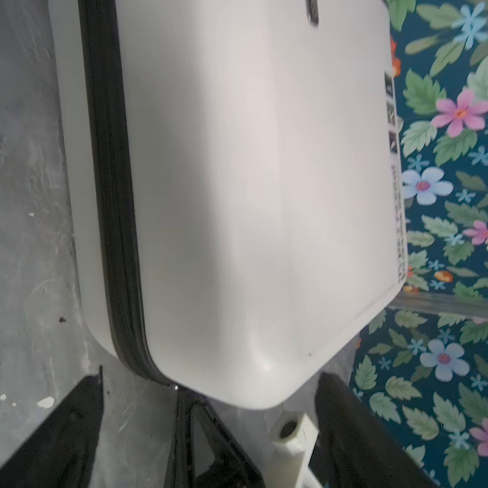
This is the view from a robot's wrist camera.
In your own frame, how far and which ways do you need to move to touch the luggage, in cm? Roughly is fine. Right by 0cm, then up by 9cm, then forward by 11cm
